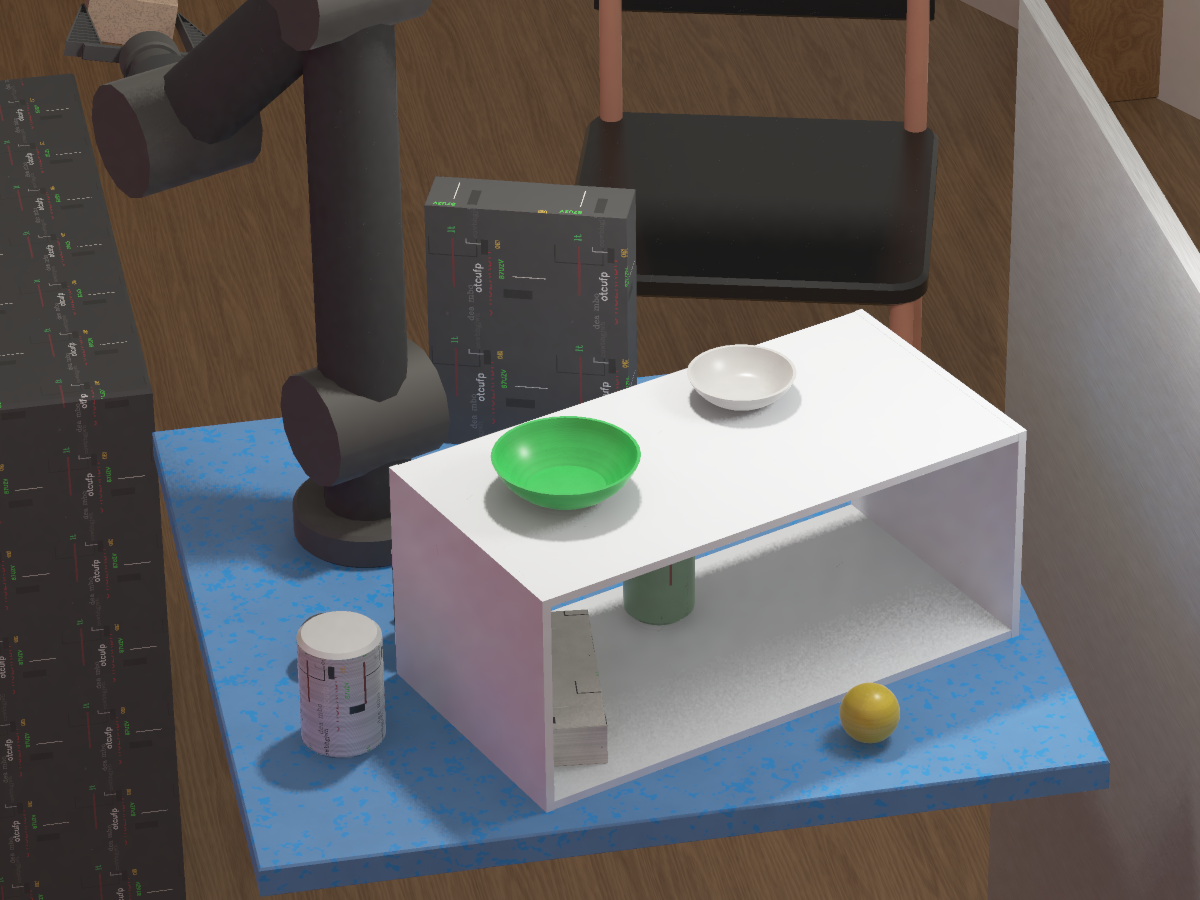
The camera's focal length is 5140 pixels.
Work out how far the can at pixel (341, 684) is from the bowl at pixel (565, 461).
0.27 m

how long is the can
0.13 m

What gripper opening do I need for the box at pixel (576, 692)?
0.04 m

